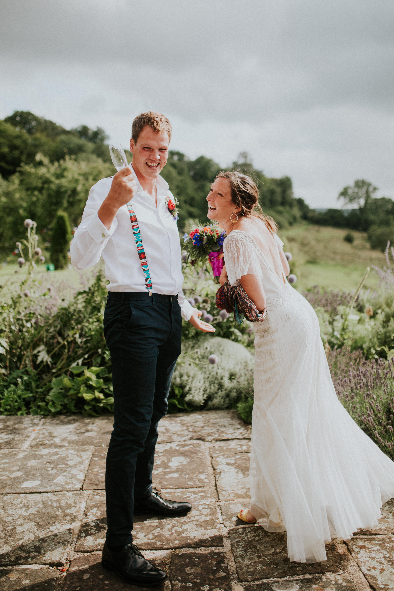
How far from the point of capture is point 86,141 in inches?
1264

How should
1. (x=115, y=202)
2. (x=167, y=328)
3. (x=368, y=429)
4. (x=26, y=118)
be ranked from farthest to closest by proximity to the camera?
(x=26, y=118)
(x=368, y=429)
(x=167, y=328)
(x=115, y=202)

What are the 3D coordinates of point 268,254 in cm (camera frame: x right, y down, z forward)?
(37, -22, 220)

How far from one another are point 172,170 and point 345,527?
17.3m

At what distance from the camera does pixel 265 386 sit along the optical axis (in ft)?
7.21

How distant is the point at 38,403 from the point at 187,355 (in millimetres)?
1405

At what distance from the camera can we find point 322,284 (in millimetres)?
9469

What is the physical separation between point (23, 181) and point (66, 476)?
22187 millimetres

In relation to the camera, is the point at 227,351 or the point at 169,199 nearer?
the point at 169,199

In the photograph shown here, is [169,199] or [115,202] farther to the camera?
[169,199]

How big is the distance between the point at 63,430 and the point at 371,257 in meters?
11.5

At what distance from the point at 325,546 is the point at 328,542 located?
0.02 m

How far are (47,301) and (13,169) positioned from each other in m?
31.8

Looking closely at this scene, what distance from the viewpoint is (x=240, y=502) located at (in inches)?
97.7

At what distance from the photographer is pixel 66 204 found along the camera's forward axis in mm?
18250

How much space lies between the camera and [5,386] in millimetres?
3969

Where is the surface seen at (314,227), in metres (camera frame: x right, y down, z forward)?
(4.07, -2.36, 14.65)

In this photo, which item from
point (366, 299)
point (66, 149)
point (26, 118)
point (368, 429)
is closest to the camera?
point (368, 429)

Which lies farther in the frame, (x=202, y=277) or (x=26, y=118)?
(x=26, y=118)

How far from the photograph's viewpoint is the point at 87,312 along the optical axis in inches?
165

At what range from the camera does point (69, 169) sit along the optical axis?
1931cm

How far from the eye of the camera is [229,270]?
7.00ft

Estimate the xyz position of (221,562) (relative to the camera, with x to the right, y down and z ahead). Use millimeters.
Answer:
(116, 1279, 2018)
